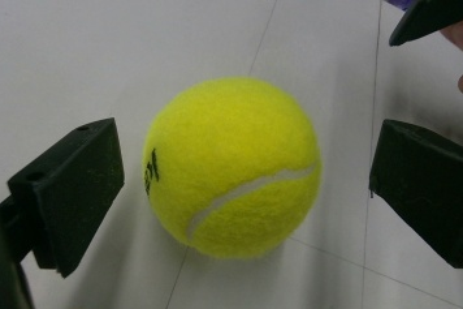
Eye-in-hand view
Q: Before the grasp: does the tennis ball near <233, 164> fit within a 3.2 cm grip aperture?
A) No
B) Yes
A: A) No
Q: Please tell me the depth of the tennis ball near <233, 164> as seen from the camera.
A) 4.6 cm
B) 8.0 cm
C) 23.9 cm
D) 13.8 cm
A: B) 8.0 cm
